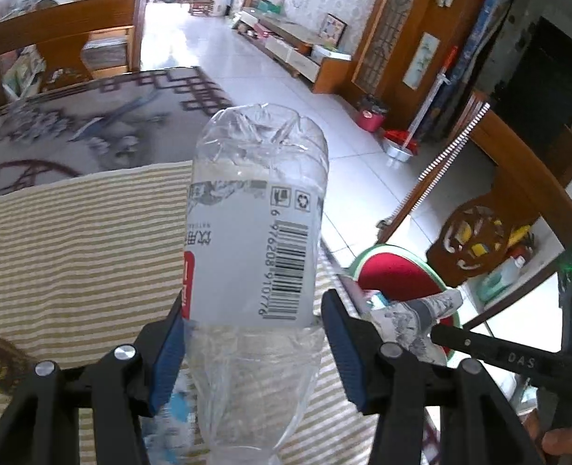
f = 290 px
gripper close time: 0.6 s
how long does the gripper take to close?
0.6 s
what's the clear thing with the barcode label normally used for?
holding a drink
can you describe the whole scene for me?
a black gripper is around a clear plastic bottle above a table with a striped cover. next to the table there's a bin with a red inside and a green rim, with some rubbish in it. wooden chairs and a shiny white tiled floor are in the background.
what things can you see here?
plastic bottle, striped tablecloth, wooden chairs, bin, black gripper
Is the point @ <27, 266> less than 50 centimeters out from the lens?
yes
